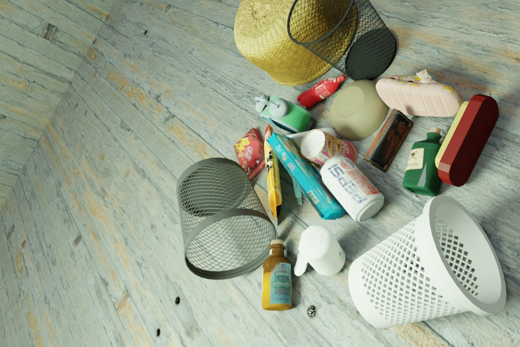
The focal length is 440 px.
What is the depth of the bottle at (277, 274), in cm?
101.0
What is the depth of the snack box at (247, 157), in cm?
124.5
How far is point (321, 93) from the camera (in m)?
1.109
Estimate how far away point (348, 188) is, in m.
0.892
